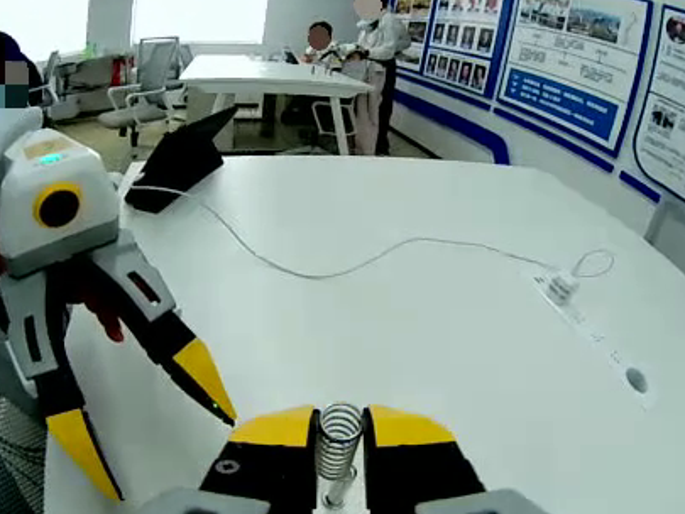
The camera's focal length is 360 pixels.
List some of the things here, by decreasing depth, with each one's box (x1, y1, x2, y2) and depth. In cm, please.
1. blue white poster: [423, 49, 490, 96], 298.7 cm
2. gray mesh chair: [98, 37, 179, 147], 236.7 cm
3. white table: [179, 54, 370, 156], 184.0 cm
4. white power strip: [529, 272, 658, 409], 41.6 cm
5. white charger plug: [546, 271, 578, 306], 40.9 cm

